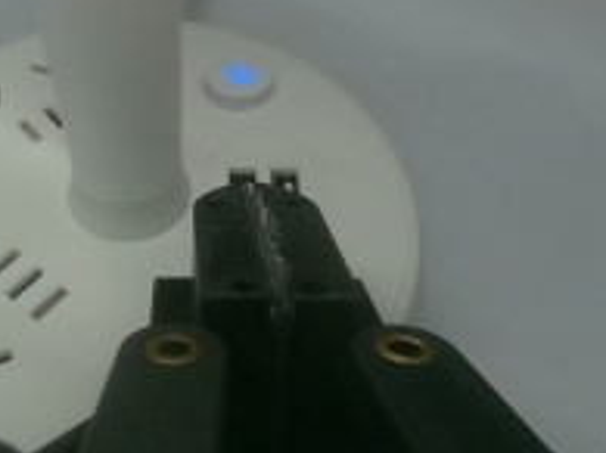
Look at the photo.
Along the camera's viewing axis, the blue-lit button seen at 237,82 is 153 millimeters out.
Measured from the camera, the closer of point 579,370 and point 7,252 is point 7,252.
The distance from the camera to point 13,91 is 145 millimeters.
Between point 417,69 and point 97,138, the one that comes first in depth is point 97,138.
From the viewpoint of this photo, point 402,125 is 202 millimeters away.
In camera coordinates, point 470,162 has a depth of 197 millimeters.
